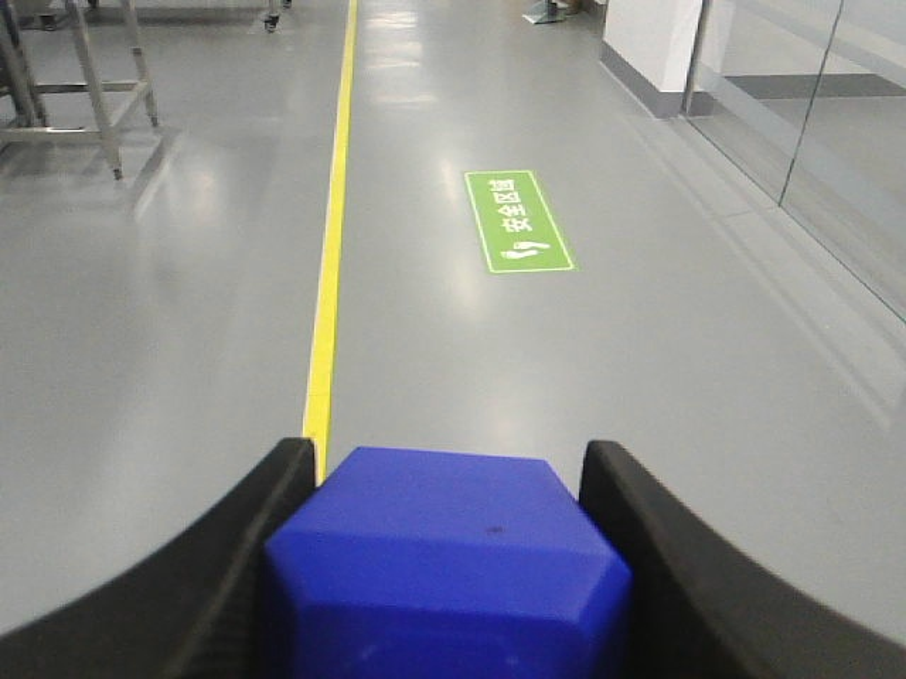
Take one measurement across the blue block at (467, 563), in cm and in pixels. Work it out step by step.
True size ≈ 4.7 cm
Endpoints: (266, 563), (623, 563)
Size in pixels = 623 - 266 = 357 px
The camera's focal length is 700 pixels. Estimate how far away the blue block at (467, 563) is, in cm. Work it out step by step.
Depth = focal length · true size / size in pixels = 700 · 4.7 / 357 = 9.2 cm
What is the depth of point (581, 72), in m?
3.851
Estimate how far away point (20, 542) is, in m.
1.303
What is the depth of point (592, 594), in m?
0.088
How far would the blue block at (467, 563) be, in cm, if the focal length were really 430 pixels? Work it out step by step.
Depth = focal length · true size / size in pixels = 430 · 4.7 / 357 = 5.7 cm
